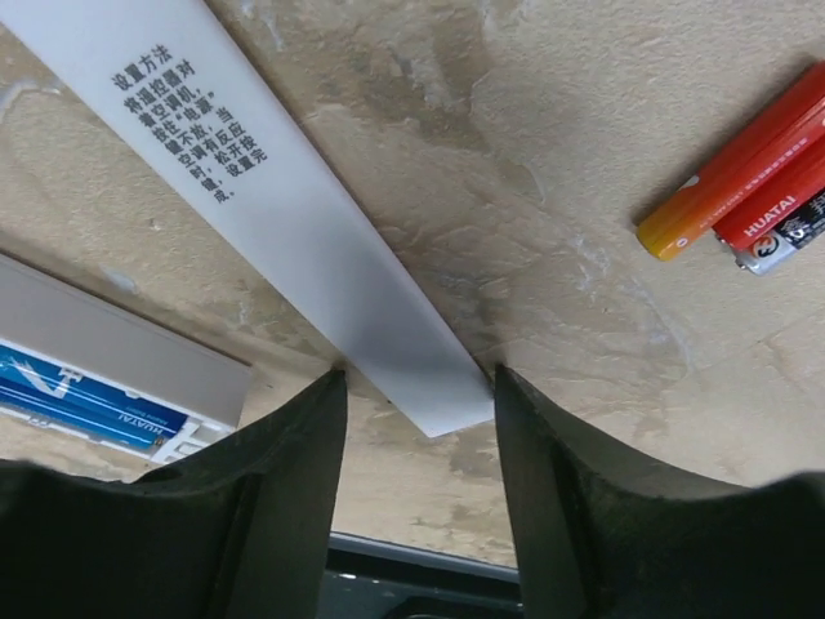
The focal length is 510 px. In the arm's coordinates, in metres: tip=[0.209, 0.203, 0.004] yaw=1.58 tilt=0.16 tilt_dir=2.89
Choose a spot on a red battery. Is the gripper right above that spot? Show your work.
Red battery: at (801, 179)
Going straight down, the gripper lands at: (418, 378)
Offset right in the picture ≈ 0.074 m
Offset up in the picture ≈ 0.067 m
Picture right, in the arm's axes = (cos(yaw), sin(yaw)) = (cos(1.58), sin(1.58)) = (-0.009, 1.000)
Picture up, in the arm's axes = (-sin(yaw), cos(yaw)) = (-1.000, -0.009)
Move = offset right * picture right + offset up * picture up = 0.074 * (-0.009, 1.000) + 0.067 * (-1.000, -0.009) = (-0.068, 0.073) m
Goal = tip + move = (0.209, 0.203) + (-0.068, 0.073) = (0.141, 0.276) m
Length of the move = sqrt((-0.068)^2 + 0.073^2) = 0.100 m
Lined up (within 0.02 m)? 0.100 >= 0.02, so no
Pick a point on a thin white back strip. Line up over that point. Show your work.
Thin white back strip: at (156, 65)
Going straight down, the gripper lands at: (418, 378)
Offset right in the picture ≈ -0.044 m
Offset up in the picture ≈ 0.087 m
Picture right, in the arm's axes = (cos(yaw), sin(yaw)) = (cos(1.58), sin(1.58)) = (-0.009, 1.000)
Picture up, in the arm's axes = (-sin(yaw), cos(yaw)) = (-1.000, -0.009)
Move = offset right * picture right + offset up * picture up = -0.044 * (-0.009, 1.000) + 0.087 * (-1.000, -0.009) = (-0.087, -0.045) m
Goal = tip + move = (0.209, 0.203) + (-0.087, -0.045) = (0.122, 0.158) m
Length of the move = sqrt((-0.087)^2 + (-0.045)^2) = 0.098 m
Lined up before moving (within 0.02 m)? 0.098 >= 0.02, so no
